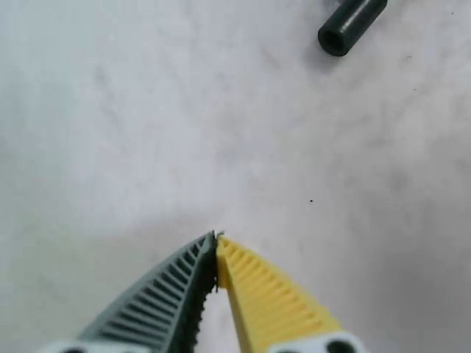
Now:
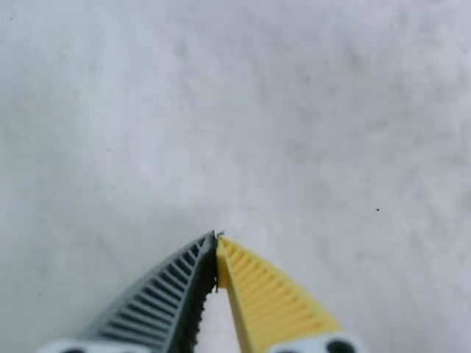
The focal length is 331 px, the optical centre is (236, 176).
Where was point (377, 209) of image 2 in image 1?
[312, 200]
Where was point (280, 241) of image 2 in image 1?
hidden
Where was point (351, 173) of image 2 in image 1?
[282, 169]
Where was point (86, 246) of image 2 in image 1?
[32, 288]
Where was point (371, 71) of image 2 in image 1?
[287, 71]
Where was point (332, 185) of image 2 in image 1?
[266, 185]
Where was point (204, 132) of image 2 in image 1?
[135, 155]
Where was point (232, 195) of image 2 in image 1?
[172, 211]
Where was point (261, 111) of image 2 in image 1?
[189, 125]
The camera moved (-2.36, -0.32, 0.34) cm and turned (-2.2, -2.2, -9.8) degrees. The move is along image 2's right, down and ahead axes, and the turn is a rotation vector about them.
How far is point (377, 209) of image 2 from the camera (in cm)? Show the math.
Match in image 1: (312, 200)
Lens distortion: small
Corrected for the turn = (312, 200) rotated by (2.2, 2.2, 9.8) degrees = (321, 201)
Shift in x = 321 - 377 = -56 px
Pixels from centre = 321 - 236 = 85 px
Depth = (focal length * move right - pixels from centre * move ahead) / shift = (331 * (-2.36) - 85 * 0.34) / (-56) = (-781.16 - 28.9) / (-56) = -810.06 / (-56) = 14.5 cm
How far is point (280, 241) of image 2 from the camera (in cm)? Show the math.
Match in image 1: hidden, so can't triangulate
Depth by eye ~ 14.4 cm
